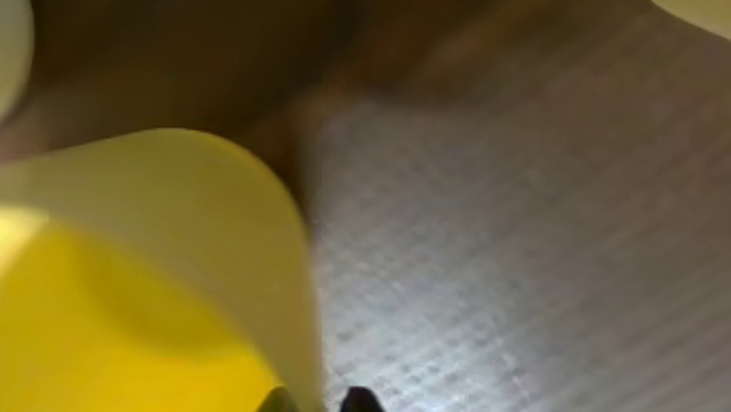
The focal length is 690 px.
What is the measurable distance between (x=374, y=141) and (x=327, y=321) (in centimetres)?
4.3

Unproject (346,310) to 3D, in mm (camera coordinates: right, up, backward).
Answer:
(-5, -24, -161)

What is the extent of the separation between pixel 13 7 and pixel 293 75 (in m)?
0.060

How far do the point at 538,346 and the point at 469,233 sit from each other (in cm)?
3.1

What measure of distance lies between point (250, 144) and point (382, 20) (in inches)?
1.54

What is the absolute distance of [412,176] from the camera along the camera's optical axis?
15.3cm

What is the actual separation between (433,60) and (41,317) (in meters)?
0.099

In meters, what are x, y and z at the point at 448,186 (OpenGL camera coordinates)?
(0.018, 0.004, -0.153)

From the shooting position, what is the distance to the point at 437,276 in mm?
158

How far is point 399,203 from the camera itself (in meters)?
0.154

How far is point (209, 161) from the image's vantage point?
5.59 inches

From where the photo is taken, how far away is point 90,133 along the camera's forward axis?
15.3 centimetres

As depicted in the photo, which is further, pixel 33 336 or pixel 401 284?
pixel 401 284

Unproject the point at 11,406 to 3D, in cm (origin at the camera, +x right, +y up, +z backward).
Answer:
(-6.8, -3.9, -12.9)

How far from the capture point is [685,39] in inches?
5.63

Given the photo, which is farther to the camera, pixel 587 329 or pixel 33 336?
pixel 587 329

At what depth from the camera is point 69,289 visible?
149mm

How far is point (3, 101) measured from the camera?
0.475ft

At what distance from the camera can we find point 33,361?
0.137 m

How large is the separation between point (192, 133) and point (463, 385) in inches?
3.36
